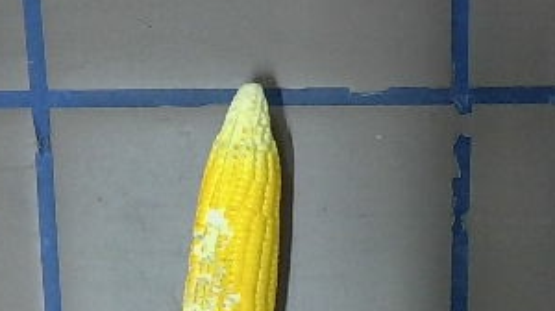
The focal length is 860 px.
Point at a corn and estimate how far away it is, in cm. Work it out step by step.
Location: (228, 304)
Edges: (191, 246), (277, 254)
Apparent size = √((277 - 191)² + (254 - 246)²) = 86 px
Actual size ≈ 4.8 cm
Distance from the camera = focal length · actual size / apparent size = 860 · 4.8 / 86 = 48.0 cm
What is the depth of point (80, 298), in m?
0.505
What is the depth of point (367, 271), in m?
0.497
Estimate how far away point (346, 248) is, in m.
0.496
